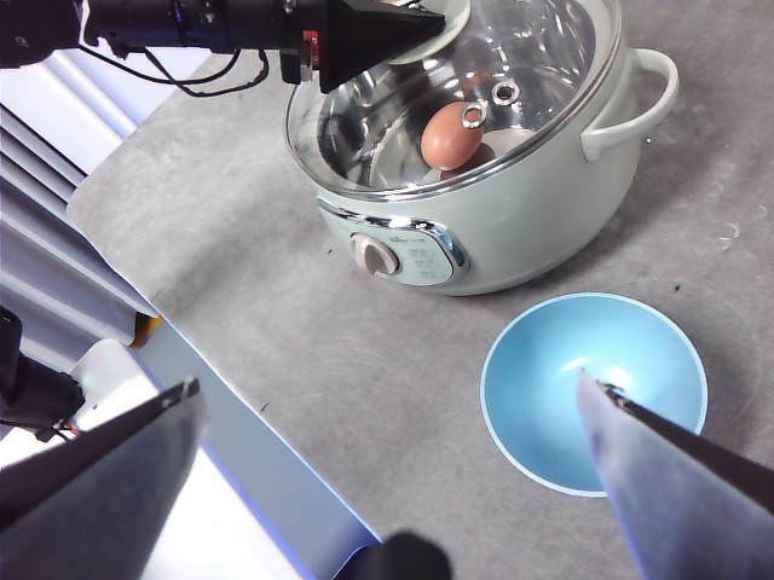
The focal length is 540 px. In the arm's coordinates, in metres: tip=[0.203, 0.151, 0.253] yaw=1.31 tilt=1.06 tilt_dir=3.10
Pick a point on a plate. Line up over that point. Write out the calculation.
Plate: at (532, 393)
Spot straight below the gripper: (537, 574)
Gap right in the image ≈ 0.016 m
Gap up in the image ≈ 0.100 m
Image right, in the arm's axes = (cos(yaw), sin(yaw)) = (cos(1.31), sin(1.31)) = (0.258, 0.966)
Image up, in the arm's axes = (-sin(yaw), cos(yaw)) = (-0.966, 0.258)
Move = gap right × image right + gap up × image up = 0.016 × (0.258, 0.966) + 0.100 × (-0.966, 0.258) = (-0.092, 0.041) m
Target = tip + move = (0.203, 0.151) + (-0.092, 0.041) = (0.111, 0.192) m
Length of the move = √((-0.092)² + 0.041²) = 0.101 m
Lined up to begin with (within 0.02 m)? 0.101 ≥ 0.02, so no
